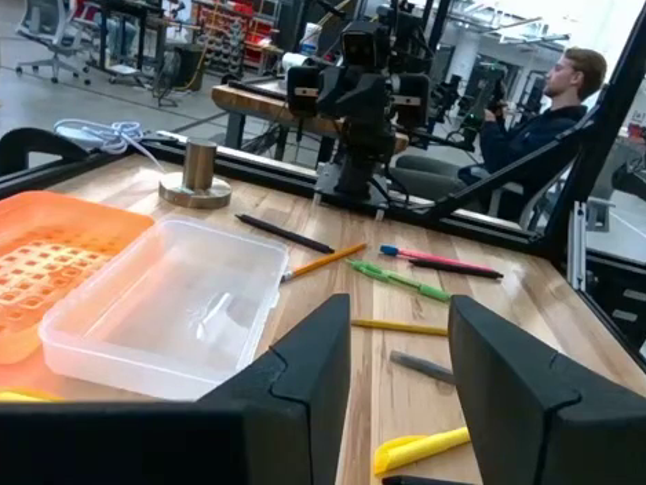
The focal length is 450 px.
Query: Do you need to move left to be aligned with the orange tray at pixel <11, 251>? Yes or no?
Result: yes
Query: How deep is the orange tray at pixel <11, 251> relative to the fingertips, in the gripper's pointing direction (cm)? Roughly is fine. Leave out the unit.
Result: 27
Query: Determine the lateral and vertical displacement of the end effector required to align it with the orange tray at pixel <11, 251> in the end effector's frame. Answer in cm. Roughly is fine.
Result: 33 to the left, 9 down
